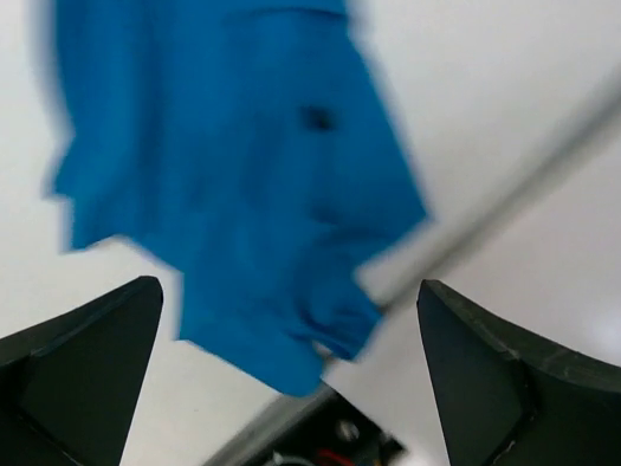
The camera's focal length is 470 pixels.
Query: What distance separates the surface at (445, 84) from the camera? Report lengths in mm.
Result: around 334 mm
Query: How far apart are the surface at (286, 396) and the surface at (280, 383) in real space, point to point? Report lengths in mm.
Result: around 28 mm
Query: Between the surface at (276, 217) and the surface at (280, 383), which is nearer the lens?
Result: the surface at (276, 217)
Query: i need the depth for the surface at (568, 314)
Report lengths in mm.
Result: around 400 mm
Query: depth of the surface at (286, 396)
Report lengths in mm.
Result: around 429 mm
